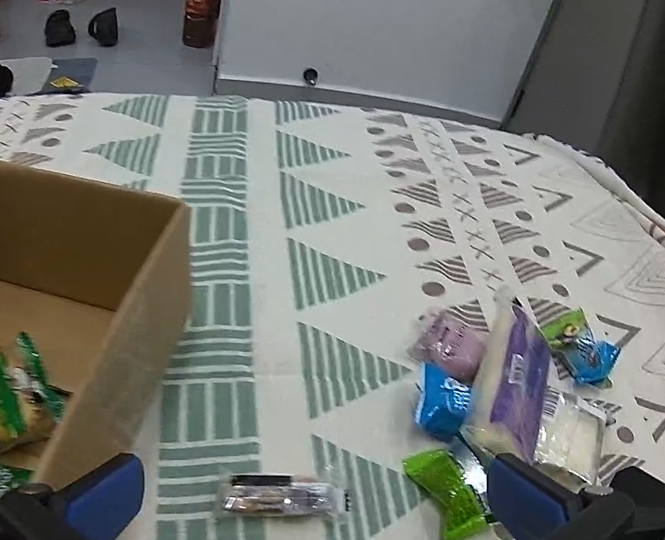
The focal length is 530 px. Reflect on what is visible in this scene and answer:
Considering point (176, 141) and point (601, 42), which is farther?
point (601, 42)

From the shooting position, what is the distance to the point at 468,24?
4.649 ft

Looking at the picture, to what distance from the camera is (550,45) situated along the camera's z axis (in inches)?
54.99

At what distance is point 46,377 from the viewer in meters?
0.266

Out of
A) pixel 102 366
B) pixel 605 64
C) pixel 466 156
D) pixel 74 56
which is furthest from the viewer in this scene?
pixel 74 56

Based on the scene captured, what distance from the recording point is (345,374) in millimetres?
321

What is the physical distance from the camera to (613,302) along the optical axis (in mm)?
427

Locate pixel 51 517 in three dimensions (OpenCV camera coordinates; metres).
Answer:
(-0.048, 0.041, 0.073)

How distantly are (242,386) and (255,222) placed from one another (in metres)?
0.154

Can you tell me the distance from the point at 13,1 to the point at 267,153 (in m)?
2.465

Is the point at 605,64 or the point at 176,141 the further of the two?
the point at 605,64

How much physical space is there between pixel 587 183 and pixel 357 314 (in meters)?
0.350

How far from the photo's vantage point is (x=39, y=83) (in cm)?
142.1

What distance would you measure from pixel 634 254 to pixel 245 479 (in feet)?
1.392

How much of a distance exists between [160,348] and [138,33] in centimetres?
193.3

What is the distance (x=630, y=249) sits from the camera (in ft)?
1.529

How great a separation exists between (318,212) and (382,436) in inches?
8.14

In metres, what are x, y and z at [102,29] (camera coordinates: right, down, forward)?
(-0.822, -0.903, 1.651)

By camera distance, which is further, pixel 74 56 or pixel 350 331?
pixel 74 56

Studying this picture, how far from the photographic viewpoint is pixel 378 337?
1.148 ft

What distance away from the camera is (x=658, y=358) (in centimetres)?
38.4

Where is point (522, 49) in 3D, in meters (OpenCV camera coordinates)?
(0.592, -0.705, 1.476)

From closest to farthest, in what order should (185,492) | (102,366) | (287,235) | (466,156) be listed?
(102,366) < (185,492) < (287,235) < (466,156)
